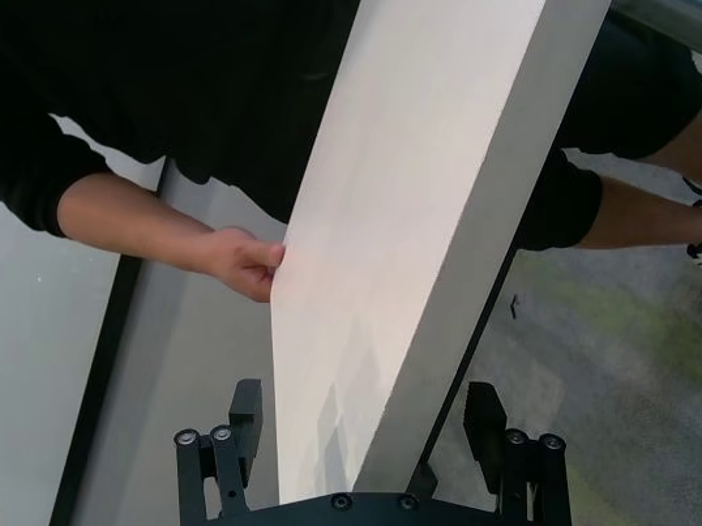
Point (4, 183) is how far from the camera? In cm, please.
55.4 centimetres from the camera.
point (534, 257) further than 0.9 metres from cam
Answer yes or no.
yes
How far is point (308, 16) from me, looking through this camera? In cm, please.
Looks like 51.0 centimetres.
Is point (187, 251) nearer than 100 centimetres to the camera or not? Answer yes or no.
yes
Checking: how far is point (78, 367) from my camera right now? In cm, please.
Its depth is about 135.0 centimetres.
